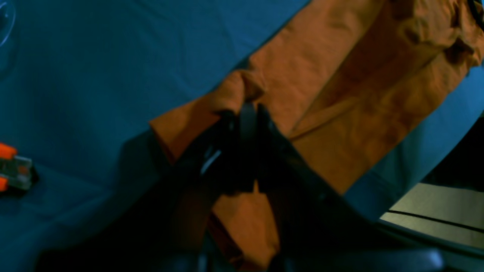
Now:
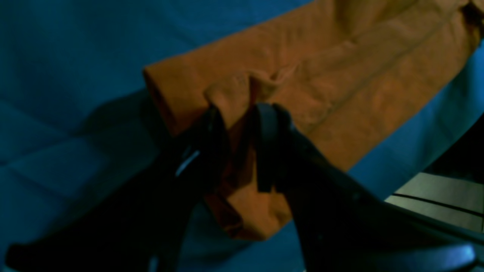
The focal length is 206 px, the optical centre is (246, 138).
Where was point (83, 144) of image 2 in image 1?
[114, 195]
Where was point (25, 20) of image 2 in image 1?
[69, 104]
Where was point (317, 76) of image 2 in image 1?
[301, 121]
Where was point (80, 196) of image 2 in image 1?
hidden
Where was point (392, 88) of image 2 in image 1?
[370, 122]
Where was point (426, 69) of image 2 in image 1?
[400, 101]
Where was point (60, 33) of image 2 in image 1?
[96, 110]
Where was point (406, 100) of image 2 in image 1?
[384, 130]
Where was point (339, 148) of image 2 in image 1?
[328, 179]
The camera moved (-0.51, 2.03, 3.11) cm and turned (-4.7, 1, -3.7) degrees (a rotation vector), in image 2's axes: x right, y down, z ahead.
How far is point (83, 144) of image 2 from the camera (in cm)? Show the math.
Match in image 1: (114, 195)
Lens distortion: small
Corrected for the turn = (114, 195) rotated by (4.7, -1, 3.7) degrees = (108, 169)
Shift in x = 108 − 83 = 25 px
Pixels from centre = 108 − 246 = -138 px
Depth = (focal length × move right − pixels from centre × move ahead) ÷ shift = (206 × (-0.51) − (-138) × 3.11) ÷ 25 = (-105.06 − (-429.18)) ÷ 25 = 324.12 ÷ 25 = 13.0 cm
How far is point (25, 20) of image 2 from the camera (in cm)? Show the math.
Match in image 1: (69, 104)
Lens distortion: too large to triangulate
Estimated depth ≈ 11.0 cm
